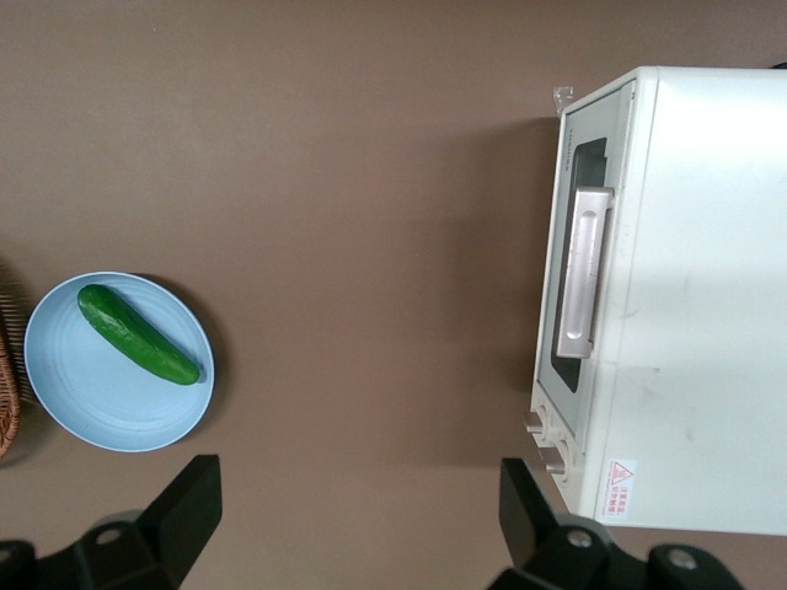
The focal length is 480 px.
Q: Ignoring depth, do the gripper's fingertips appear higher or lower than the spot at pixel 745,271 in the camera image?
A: Lower
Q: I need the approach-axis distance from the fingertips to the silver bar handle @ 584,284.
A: 0.217 m
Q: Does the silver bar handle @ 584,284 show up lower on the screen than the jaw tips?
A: No
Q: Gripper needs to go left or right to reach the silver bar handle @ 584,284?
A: Right
